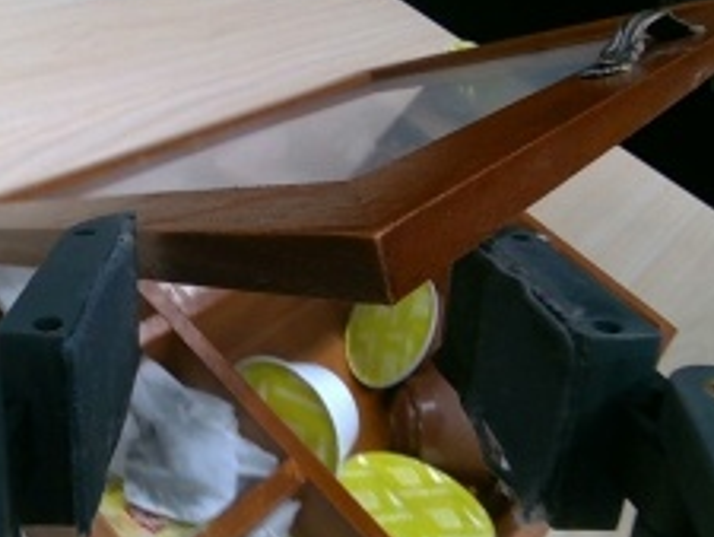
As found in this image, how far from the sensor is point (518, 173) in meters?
0.104

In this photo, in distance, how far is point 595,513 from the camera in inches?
3.20

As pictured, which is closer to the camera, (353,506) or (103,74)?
(353,506)

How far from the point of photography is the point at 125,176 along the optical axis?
25.2 cm

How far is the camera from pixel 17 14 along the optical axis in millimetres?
397

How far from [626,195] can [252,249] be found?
0.480m

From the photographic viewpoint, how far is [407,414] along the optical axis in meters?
0.270

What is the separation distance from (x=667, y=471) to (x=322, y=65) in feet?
1.520

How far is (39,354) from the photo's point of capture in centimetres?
6.7

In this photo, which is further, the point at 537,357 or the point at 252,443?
the point at 252,443

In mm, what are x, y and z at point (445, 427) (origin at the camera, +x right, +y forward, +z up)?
(31, 264, -58)

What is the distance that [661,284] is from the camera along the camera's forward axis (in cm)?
46.1

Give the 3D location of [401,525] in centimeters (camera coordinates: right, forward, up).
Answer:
(1.3, 22.5, -8.0)

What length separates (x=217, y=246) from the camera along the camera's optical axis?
0.322 feet

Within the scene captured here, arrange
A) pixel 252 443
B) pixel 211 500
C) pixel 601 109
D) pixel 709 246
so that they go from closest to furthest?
pixel 601 109 → pixel 211 500 → pixel 252 443 → pixel 709 246

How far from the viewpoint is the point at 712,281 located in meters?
0.489

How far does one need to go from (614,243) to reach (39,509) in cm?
45.1

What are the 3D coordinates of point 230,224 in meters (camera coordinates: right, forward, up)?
(-0.019, 0.099, 0.006)

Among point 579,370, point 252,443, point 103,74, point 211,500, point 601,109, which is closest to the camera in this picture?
point 579,370

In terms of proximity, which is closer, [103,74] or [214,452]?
[214,452]

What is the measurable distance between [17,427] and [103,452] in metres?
0.014

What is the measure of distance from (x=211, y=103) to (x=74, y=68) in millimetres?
85

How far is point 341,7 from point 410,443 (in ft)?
1.388
